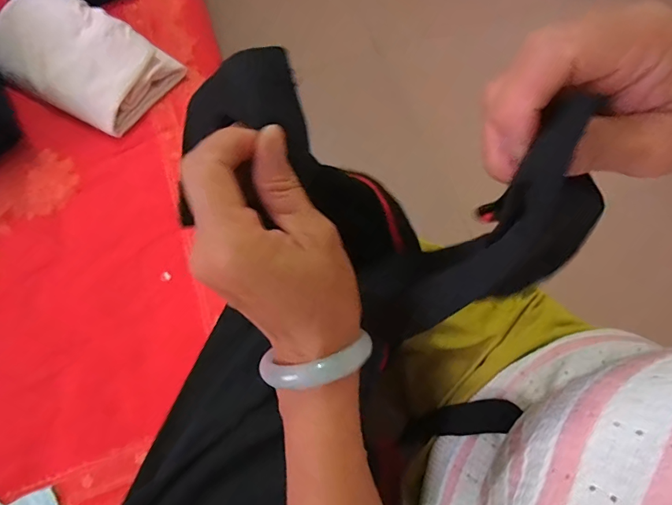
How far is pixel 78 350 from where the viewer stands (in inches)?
17.70

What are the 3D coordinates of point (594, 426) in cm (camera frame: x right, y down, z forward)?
(12.9, 8.6, 21.4)

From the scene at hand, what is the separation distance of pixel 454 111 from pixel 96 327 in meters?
1.206

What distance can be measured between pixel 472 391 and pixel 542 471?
202mm

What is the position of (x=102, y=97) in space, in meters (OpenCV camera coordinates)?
(-0.281, -0.187, 0.519)

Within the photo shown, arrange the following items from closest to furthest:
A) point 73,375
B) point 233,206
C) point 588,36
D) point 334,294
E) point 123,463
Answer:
point 588,36 < point 233,206 < point 334,294 < point 123,463 < point 73,375

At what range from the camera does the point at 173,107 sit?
537mm

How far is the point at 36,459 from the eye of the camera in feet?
1.319

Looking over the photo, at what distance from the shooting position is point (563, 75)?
0.147 metres

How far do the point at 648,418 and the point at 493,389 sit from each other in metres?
0.206

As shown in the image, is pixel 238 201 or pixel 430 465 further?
pixel 430 465

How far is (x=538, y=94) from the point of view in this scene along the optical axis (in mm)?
152

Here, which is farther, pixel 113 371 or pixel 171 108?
pixel 171 108

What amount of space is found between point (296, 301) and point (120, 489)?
12.55 inches

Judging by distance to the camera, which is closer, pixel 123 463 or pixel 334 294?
pixel 334 294

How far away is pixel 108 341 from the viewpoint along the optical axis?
1.494 ft

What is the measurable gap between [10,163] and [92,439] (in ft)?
1.140

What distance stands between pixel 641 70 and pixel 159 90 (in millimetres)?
526

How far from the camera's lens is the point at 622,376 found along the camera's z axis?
0.228 metres

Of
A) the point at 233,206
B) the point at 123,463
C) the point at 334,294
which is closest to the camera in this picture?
the point at 233,206

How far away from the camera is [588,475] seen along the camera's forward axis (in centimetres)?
20.5

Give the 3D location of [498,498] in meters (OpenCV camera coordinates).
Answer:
(0.100, 0.150, 0.264)

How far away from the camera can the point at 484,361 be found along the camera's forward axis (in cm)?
43.1
